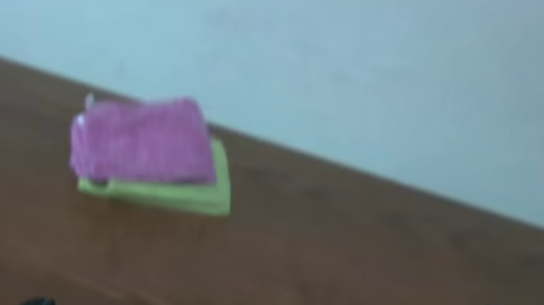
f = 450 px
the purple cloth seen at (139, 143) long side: 6.1in.
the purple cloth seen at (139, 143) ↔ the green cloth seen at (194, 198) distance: 3.5in.
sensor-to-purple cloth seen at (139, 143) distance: 20.0in.
